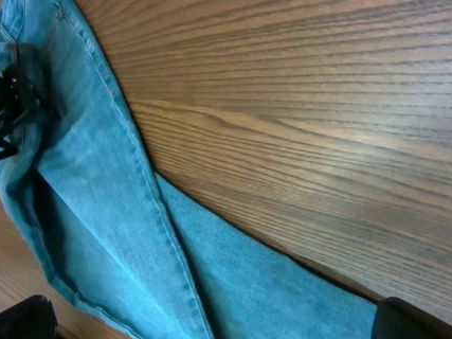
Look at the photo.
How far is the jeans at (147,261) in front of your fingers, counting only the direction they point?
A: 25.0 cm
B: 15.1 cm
A
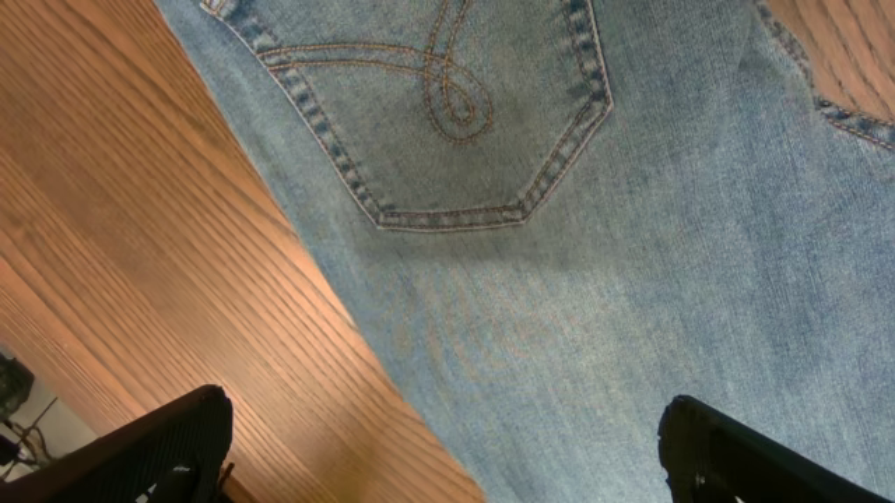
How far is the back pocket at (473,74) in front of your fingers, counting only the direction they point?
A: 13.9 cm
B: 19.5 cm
A
